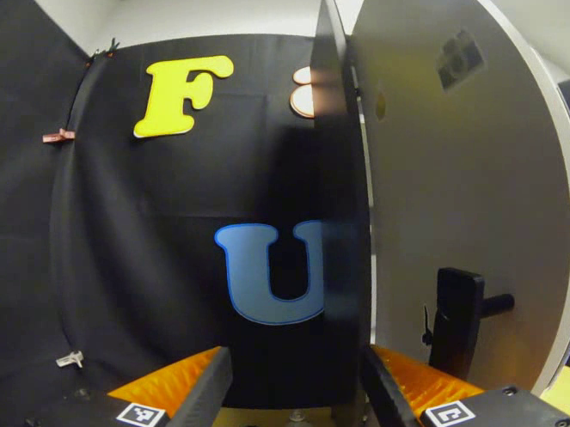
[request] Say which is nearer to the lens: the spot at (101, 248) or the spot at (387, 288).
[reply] spot at (387, 288)
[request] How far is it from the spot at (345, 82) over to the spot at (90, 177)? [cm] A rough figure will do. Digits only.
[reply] 69
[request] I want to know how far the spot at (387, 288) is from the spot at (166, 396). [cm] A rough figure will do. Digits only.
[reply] 29
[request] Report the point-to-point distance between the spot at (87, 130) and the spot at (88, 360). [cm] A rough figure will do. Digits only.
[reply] 76
